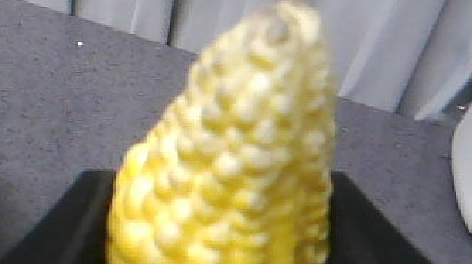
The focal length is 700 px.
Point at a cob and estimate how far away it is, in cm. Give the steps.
Pixel: (218, 225)
Opposite edges: (114, 196), (327, 218)
Span in pixels = √((327 - 114)² + (218 - 196)²) = 214 px
Real span ≈ 3.0 cm
Depth = focal length × real span / span in pixels = 700 × 3.0 / 214 = 9.8 cm
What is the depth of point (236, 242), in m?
0.09
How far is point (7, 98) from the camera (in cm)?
70.7
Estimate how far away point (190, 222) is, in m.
0.09
